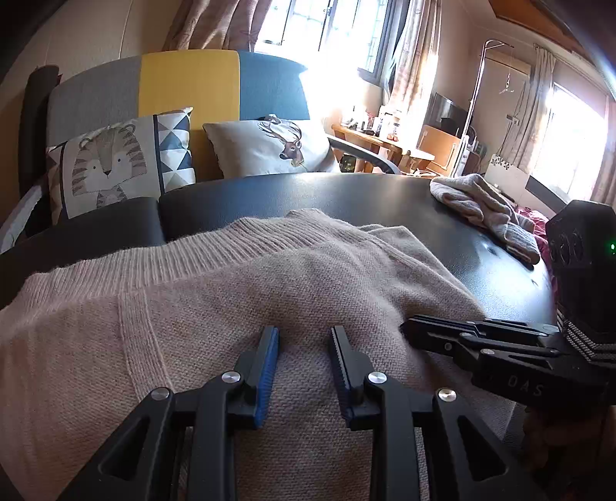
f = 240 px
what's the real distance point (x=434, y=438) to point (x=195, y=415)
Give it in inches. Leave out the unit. 3.1
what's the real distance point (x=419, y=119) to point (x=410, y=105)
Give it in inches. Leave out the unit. 6.2
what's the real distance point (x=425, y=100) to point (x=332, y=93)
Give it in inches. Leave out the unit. 32.9
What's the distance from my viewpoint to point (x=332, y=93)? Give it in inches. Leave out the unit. 44.6
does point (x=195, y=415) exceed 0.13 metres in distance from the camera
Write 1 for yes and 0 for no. 0
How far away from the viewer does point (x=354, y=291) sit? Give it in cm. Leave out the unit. 14.6
